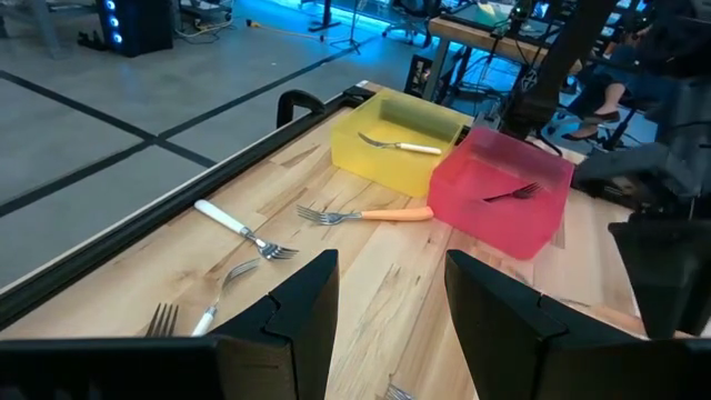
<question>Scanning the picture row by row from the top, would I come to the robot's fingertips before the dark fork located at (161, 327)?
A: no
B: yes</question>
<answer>B</answer>
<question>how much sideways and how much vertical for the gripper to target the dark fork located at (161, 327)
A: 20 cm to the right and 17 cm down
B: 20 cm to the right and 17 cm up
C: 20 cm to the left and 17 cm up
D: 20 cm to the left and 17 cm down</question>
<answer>D</answer>
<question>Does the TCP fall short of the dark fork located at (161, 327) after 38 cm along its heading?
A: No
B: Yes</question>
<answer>A</answer>
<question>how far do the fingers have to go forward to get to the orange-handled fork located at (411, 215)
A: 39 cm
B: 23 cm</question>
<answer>A</answer>
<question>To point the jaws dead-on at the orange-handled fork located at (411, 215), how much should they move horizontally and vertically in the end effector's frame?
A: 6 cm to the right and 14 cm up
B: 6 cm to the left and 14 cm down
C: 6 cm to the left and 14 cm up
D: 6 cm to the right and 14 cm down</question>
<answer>D</answer>
